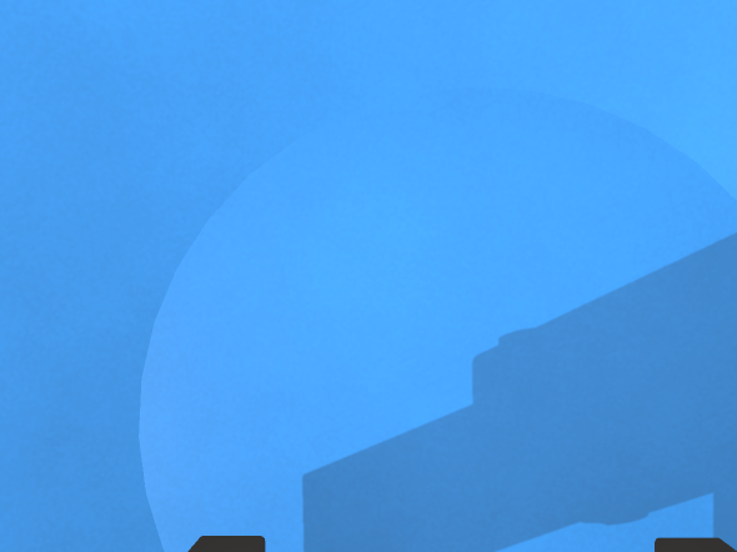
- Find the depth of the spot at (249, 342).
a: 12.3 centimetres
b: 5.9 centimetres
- a
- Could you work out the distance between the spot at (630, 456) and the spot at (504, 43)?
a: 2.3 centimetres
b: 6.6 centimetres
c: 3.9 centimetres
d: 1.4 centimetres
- b
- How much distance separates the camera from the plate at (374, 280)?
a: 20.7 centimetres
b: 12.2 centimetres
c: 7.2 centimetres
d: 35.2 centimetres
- b
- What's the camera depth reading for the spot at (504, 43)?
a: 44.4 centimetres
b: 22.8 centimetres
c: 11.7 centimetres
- c
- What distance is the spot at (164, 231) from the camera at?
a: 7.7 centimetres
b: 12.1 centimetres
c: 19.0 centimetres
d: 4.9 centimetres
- b
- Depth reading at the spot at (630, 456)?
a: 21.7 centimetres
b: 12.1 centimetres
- b
